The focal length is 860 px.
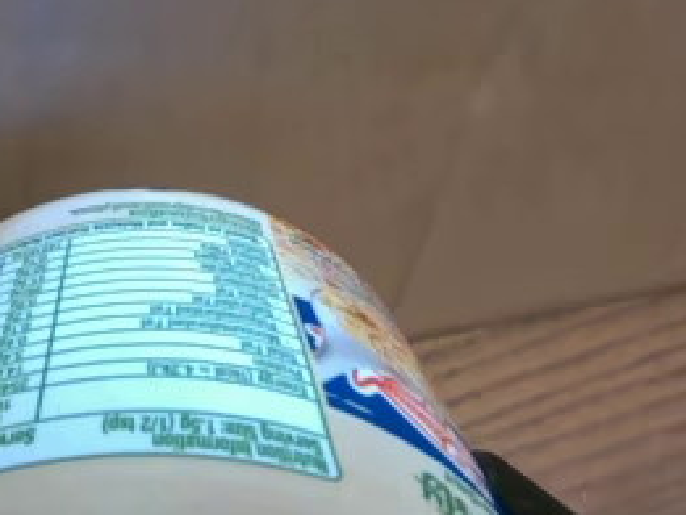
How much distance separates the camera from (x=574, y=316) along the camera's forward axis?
0.37 metres

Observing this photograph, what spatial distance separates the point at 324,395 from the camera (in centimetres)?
7.3

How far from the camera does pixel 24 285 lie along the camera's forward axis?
3.15 inches

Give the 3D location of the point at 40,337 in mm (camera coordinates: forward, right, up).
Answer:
(71, -26, -7)

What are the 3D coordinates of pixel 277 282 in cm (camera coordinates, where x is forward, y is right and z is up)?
(8.6, -0.7, -0.2)

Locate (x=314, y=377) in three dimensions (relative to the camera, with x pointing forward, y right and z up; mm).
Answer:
(75, -3, -10)

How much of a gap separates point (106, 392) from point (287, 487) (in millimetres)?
16

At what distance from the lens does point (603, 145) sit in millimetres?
300

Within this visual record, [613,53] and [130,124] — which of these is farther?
[613,53]

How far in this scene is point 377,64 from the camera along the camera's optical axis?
232 mm

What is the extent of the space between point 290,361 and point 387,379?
1.1 cm

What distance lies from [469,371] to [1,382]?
283 mm

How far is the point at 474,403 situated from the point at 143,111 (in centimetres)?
17.6

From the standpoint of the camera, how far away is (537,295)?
35.6 cm

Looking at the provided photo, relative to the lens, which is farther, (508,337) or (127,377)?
(508,337)

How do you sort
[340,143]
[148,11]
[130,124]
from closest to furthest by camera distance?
[148,11] < [130,124] < [340,143]

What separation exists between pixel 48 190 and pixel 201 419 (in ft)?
0.55

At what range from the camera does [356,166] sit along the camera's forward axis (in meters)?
0.26

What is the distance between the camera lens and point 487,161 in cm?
28.2

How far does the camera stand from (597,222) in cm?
33.4

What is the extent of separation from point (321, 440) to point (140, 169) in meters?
0.17

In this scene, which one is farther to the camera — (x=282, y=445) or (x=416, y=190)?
(x=416, y=190)

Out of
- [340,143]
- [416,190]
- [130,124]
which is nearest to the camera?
[130,124]
